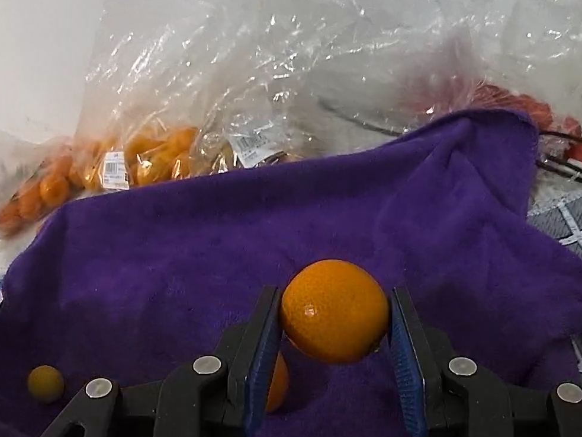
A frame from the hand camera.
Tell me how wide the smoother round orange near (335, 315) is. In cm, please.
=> approximately 3.2cm
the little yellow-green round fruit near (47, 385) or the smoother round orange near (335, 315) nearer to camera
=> the smoother round orange
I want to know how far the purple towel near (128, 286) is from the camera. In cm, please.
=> approximately 21.8cm
